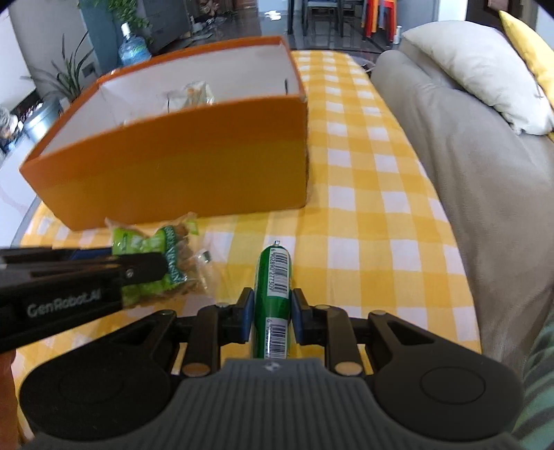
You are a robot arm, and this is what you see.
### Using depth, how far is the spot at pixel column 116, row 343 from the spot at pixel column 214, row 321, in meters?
0.03 meters

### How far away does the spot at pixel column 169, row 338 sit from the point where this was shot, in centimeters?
8 centimeters

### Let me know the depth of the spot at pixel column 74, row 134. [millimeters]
254 millimeters

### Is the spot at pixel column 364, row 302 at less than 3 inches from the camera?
nope

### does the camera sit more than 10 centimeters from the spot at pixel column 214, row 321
nope

